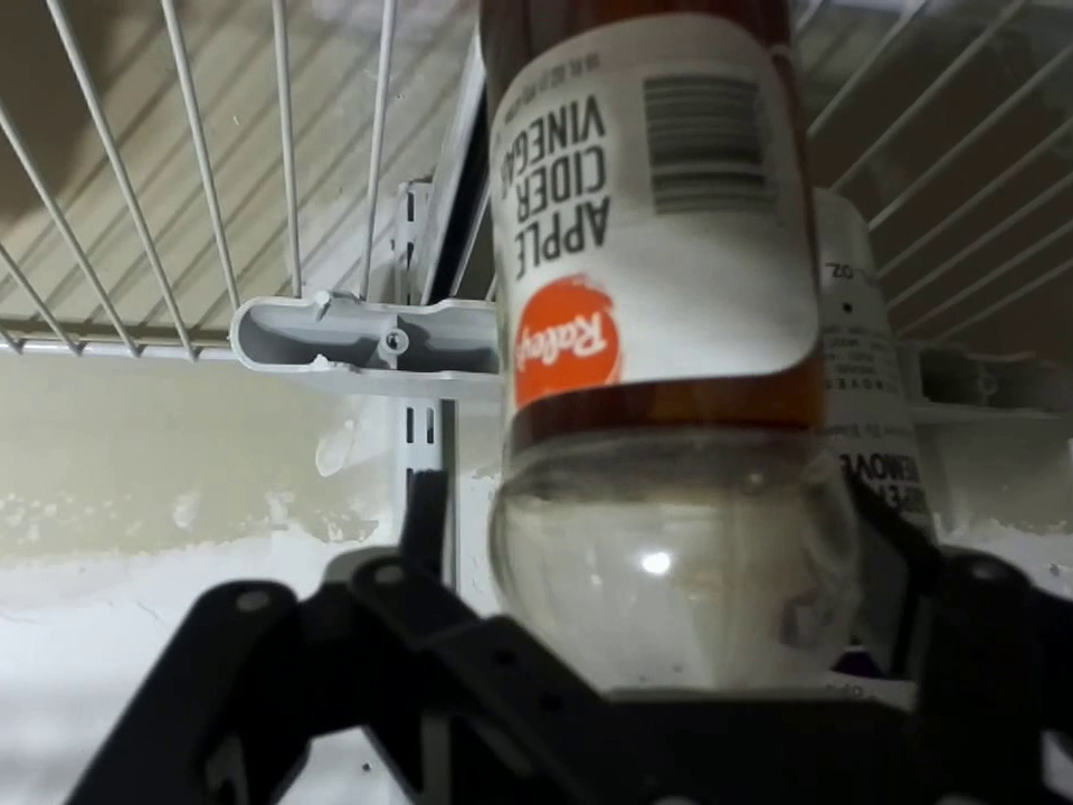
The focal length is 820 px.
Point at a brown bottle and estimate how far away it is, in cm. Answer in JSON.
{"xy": [673, 518], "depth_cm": 12.4}
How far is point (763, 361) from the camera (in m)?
0.12
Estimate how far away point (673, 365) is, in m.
0.12
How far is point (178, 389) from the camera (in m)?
0.41
